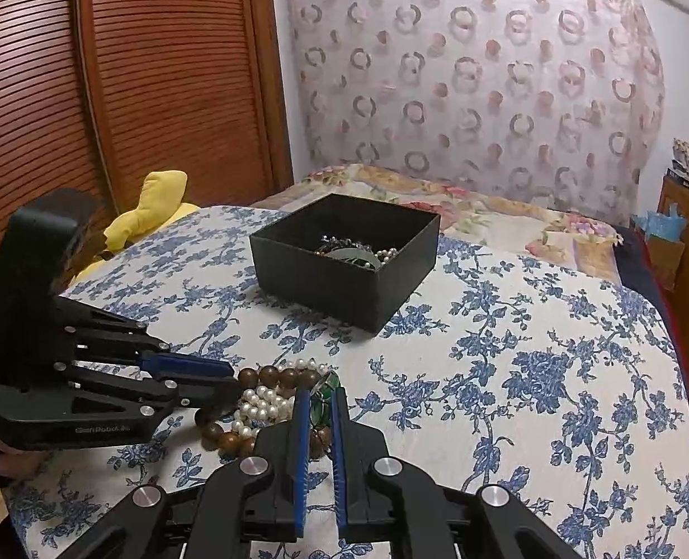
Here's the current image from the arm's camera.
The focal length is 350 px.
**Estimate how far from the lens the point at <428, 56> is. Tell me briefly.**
It's 1.69 m away.

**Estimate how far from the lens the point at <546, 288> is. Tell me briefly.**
It's 0.31 m away.

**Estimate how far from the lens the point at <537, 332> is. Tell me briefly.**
It's 0.26 m away.

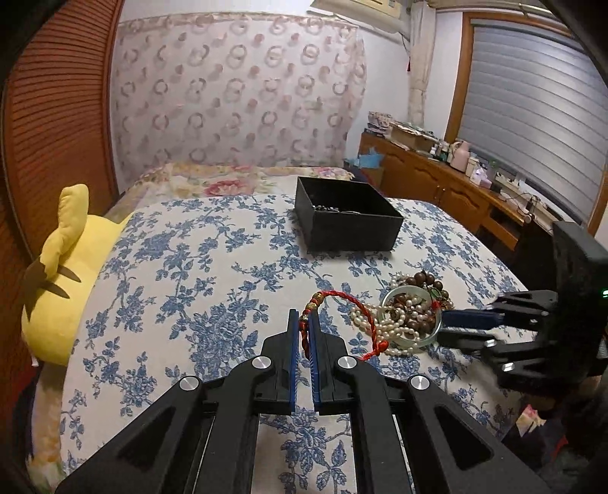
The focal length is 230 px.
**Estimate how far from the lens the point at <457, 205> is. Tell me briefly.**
It's 1.28 m away.

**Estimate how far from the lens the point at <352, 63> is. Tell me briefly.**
It's 1.60 m away.

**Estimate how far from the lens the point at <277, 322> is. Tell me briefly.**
It's 0.21 m away.

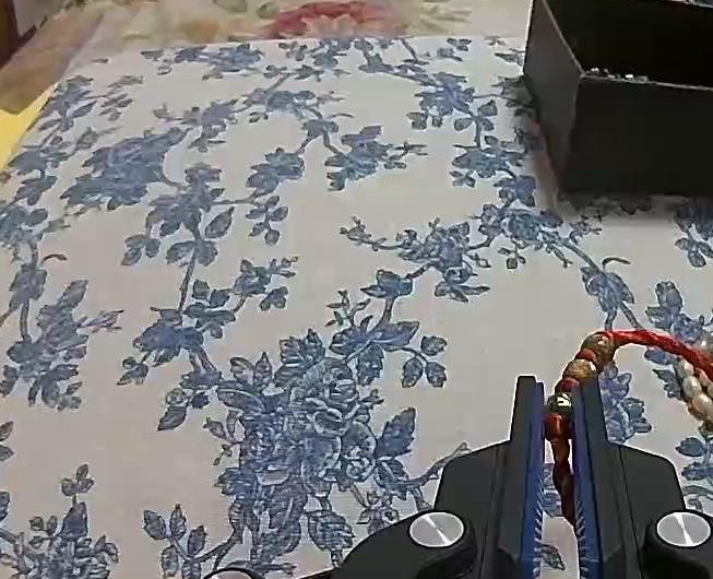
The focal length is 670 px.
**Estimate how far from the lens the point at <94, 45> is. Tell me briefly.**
It's 1.02 m away.

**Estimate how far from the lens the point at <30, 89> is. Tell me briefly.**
It's 0.88 m away.

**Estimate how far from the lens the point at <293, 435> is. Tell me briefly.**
It's 0.20 m away.

